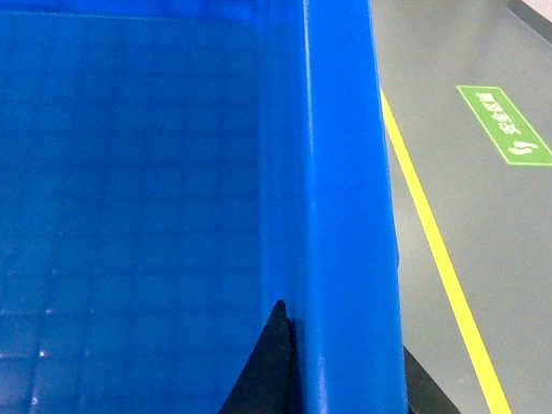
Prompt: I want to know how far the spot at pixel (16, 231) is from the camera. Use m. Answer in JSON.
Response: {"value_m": 0.231}

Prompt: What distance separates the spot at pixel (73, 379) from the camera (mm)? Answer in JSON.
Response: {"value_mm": 205}

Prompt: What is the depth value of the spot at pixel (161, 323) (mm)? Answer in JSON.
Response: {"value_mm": 215}

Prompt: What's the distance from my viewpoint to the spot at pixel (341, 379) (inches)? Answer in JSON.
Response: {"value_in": 2.6}

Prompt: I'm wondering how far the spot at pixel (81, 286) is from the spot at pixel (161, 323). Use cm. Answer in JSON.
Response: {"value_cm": 4.6}

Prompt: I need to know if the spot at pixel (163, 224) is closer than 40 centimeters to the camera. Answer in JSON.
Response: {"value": true}

